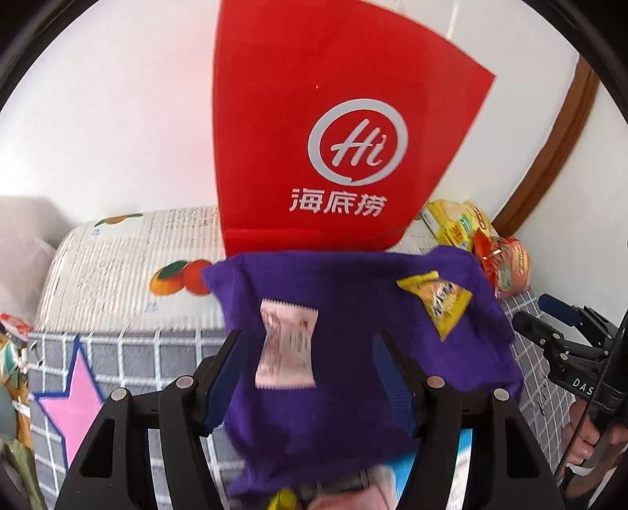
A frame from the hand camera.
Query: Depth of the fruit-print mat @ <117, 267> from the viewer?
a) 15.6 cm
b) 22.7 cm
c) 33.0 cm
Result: b) 22.7 cm
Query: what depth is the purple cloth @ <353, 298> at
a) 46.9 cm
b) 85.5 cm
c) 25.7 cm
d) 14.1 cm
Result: c) 25.7 cm
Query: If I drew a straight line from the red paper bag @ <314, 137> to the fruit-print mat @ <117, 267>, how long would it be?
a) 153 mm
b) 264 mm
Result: b) 264 mm
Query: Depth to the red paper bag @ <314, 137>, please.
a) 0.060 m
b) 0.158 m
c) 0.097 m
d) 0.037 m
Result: b) 0.158 m
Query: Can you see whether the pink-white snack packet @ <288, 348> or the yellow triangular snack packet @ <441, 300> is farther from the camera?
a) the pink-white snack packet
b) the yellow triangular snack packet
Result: b) the yellow triangular snack packet
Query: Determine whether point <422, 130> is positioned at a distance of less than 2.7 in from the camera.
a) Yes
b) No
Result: b) No
